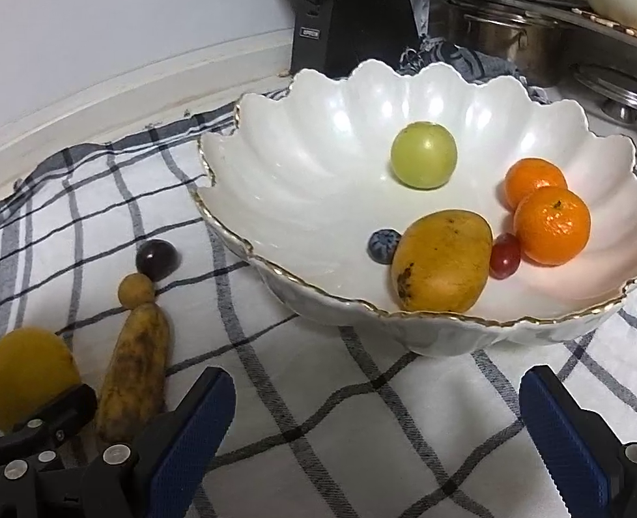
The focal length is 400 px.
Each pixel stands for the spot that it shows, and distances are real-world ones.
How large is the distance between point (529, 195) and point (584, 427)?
0.17 metres

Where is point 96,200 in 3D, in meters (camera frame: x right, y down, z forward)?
(-0.204, -0.052, 0.324)

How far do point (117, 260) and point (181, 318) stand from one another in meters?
0.09

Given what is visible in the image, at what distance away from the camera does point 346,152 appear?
1.023 feet

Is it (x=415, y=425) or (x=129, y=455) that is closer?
(x=129, y=455)

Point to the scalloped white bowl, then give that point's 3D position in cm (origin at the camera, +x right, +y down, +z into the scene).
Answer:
[305, 201], at (-1.0, -4.0, 27.4)

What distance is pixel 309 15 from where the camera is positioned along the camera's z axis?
430mm

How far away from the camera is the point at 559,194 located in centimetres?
19.6

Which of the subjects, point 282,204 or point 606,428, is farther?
point 282,204

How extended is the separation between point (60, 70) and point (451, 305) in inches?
19.49

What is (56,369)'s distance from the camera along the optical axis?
6.01 inches

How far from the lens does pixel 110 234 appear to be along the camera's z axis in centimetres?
28.5

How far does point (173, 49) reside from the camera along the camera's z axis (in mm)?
441

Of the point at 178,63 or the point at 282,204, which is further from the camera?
the point at 178,63

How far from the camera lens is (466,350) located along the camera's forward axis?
0.482 ft

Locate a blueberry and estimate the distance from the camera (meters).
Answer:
(384, 245), 0.221 meters

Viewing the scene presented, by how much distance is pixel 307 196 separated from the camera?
27.9 centimetres

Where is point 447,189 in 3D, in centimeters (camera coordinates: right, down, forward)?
(9.3, -5.0, 27.8)

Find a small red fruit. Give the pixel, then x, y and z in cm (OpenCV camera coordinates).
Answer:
(504, 255), at (10.1, -0.2, 20.3)

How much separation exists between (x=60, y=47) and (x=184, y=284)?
1.209 ft
